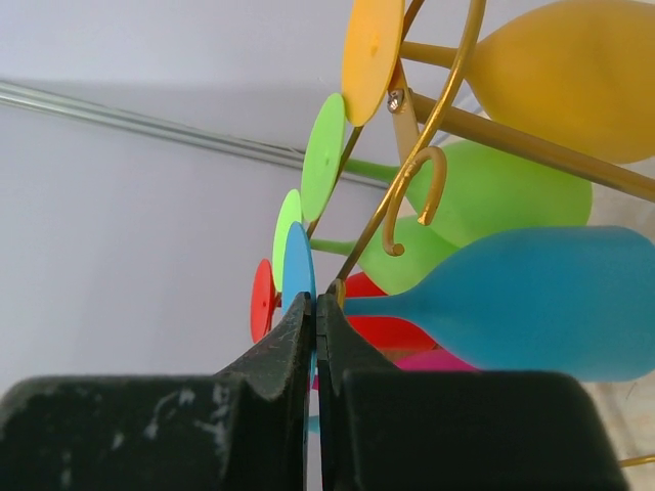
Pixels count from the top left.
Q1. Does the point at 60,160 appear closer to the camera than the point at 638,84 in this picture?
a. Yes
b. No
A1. b

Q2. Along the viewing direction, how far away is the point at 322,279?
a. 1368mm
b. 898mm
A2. b

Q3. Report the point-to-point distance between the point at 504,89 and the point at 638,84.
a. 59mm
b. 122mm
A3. a

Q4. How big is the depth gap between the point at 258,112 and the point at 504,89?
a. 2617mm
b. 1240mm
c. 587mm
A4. c

